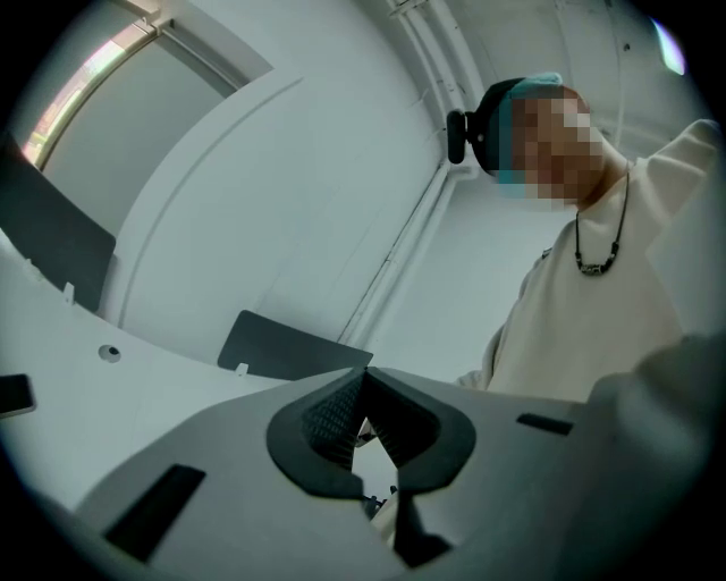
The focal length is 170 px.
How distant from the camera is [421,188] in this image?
116.3 centimetres

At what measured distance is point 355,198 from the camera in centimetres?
80.8

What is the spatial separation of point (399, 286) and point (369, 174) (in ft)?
2.269

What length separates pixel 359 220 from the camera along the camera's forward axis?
33.84 inches

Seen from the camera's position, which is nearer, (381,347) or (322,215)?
(322,215)

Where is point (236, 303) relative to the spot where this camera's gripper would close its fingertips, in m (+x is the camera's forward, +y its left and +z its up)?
(0.450, 0.491, -0.011)

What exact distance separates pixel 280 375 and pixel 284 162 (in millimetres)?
849

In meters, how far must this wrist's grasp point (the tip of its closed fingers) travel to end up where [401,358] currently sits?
0.952

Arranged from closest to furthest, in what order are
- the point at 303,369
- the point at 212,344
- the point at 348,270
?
the point at 212,344 → the point at 303,369 → the point at 348,270

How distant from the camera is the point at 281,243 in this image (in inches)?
24.74

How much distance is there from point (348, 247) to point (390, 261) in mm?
305

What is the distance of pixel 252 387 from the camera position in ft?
1.653

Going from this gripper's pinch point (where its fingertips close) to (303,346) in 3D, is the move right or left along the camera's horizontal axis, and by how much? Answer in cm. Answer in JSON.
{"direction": "left", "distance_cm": 25.6}

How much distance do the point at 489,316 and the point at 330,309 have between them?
0.870m

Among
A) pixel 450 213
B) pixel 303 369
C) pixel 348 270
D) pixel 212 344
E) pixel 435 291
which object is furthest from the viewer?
pixel 450 213

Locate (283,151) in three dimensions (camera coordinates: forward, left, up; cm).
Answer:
(51.6, 30.8, 51.6)

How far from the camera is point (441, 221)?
1252mm

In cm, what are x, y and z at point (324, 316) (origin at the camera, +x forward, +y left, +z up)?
(86.6, 20.1, -15.3)

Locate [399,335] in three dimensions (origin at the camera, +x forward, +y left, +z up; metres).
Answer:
(1.029, -0.225, -0.304)

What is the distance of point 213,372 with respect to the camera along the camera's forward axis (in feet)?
1.430

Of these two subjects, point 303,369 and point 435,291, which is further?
point 435,291

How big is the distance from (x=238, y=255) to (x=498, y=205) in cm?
166.6

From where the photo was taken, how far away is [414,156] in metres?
1.026

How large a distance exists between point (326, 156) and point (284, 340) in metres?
0.797

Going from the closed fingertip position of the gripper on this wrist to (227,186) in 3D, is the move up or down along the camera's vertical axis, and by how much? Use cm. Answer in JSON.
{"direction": "up", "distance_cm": 38.9}

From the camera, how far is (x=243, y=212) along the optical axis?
49.9 centimetres
